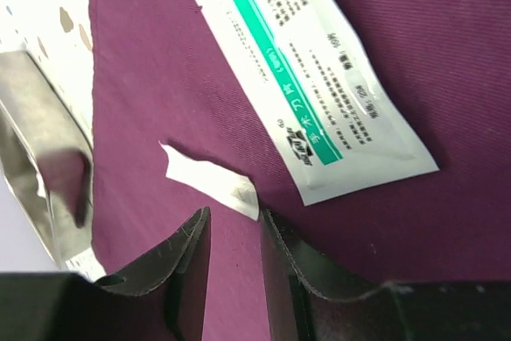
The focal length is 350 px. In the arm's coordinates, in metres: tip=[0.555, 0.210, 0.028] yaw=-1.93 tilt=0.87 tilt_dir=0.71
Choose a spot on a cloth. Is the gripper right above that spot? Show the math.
Cloth: pixel (430, 18)
Going straight down, the gripper lands at: (247, 209)
Offset right in the picture ≈ 0.059 m
Offset up in the picture ≈ 0.081 m
Picture right, in the arm's axes = (cos(yaw), sin(yaw)) = (cos(-1.93), sin(-1.93)) = (-0.352, -0.936)
Picture up, in the arm's axes = (-sin(yaw), cos(yaw)) = (0.936, -0.352)
Move = offset right × picture right + offset up × picture up = 0.059 × (-0.352, -0.936) + 0.081 × (0.936, -0.352) = (0.055, -0.084) m
Goal = tip + move = (0.555, 0.210) + (0.055, -0.084) = (0.610, 0.126) m
Distance to move = √(0.055² + (-0.084)²) = 0.100 m
Lined up (within 0.02 m)? 0.100 ≥ 0.02, so no
